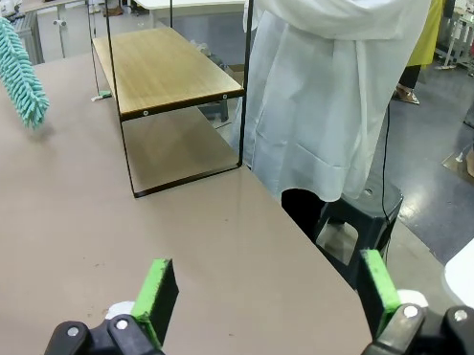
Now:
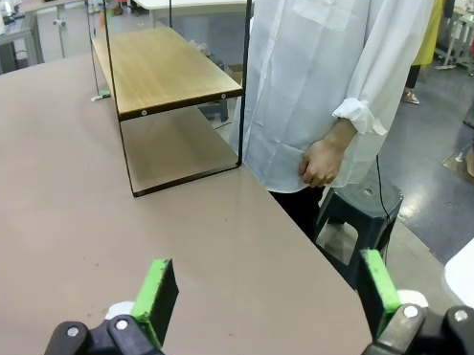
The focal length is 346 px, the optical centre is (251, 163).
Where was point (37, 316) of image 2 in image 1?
[38, 316]
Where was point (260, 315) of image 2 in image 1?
[261, 315]
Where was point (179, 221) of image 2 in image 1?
[180, 221]
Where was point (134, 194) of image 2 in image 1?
[135, 195]
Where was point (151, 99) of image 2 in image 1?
[153, 100]
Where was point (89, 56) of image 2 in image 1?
[90, 56]
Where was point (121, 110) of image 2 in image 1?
[122, 110]
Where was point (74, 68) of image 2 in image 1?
[74, 68]
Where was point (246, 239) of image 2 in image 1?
[247, 239]
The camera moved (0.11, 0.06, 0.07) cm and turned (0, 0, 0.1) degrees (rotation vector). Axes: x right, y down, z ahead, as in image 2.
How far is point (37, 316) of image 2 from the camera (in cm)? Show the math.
Same point in image 1: (38, 316)
Lens distortion: too large to triangulate
Depth by eye ≈ 36.7 cm
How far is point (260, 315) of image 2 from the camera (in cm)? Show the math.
Same point in image 1: (261, 315)
Lens distortion: too large to triangulate
Depth by eye ≈ 41.4 cm
